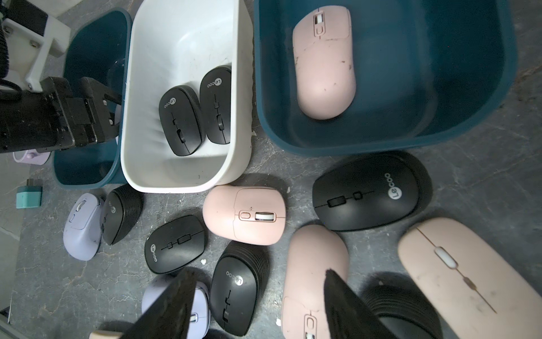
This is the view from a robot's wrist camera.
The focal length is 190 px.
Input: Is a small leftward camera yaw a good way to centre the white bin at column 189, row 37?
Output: yes
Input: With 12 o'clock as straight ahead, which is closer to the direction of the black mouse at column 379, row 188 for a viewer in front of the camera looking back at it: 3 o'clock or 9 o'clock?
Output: 9 o'clock
